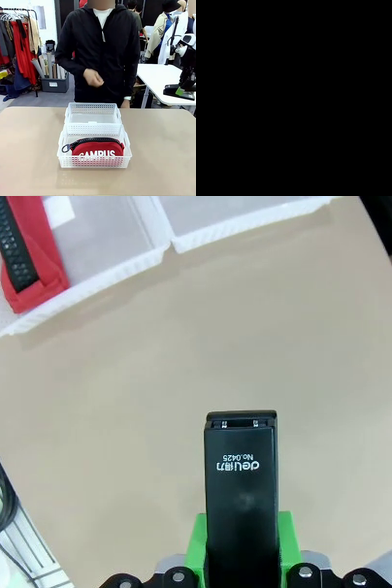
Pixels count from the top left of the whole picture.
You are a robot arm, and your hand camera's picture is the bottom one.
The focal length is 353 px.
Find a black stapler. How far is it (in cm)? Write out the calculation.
Location: (241, 517)
Edges: (206, 531), (278, 529)
Apparent span = √((278 − 206)² + (531 − 529)²) = 72 px
Real span ≈ 2.6 cm
Distance from the camera = focal length × real span ÷ apparent span = 353 × 2.6 ÷ 72 = 12.7 cm
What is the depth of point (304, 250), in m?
0.405
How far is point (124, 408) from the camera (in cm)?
40.6
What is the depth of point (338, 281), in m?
0.418
